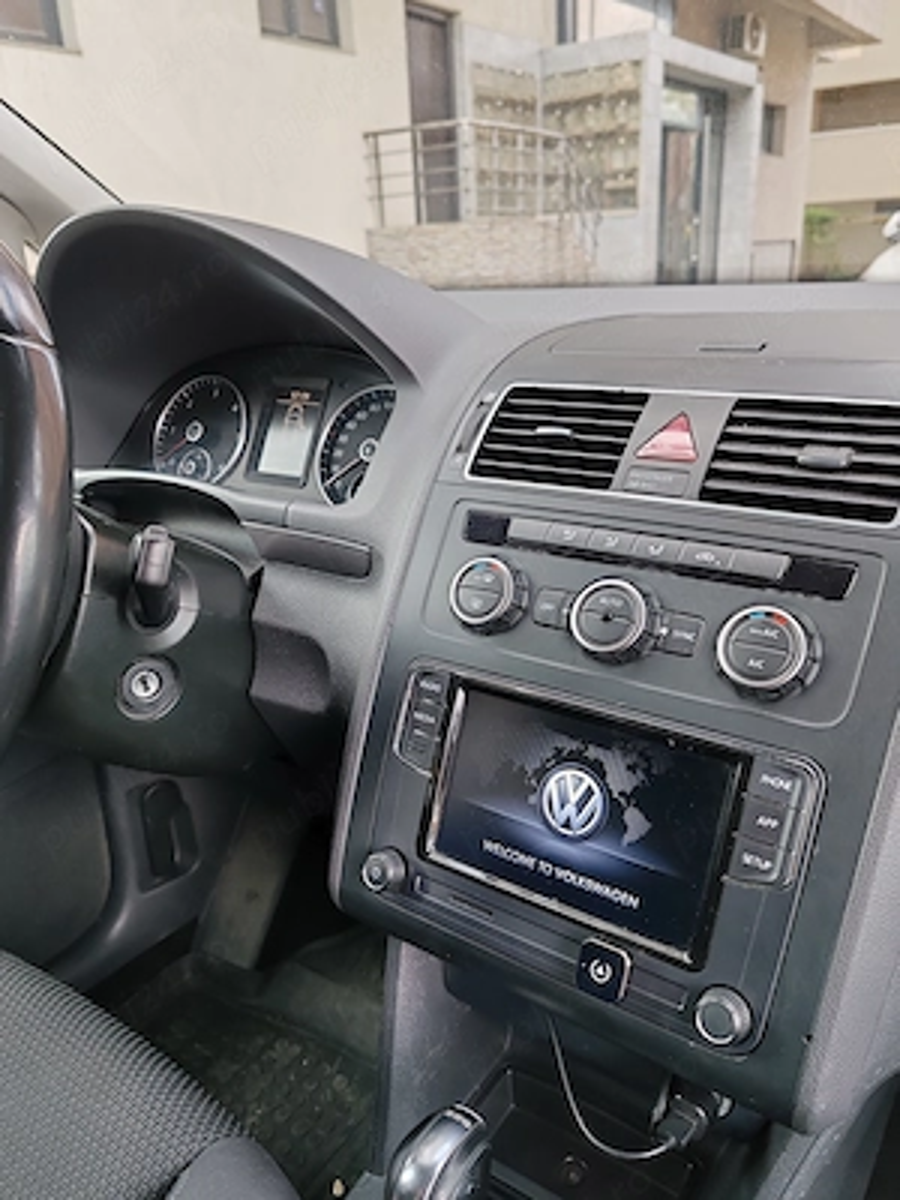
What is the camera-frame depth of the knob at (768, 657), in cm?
39.9
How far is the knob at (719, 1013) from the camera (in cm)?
38.8
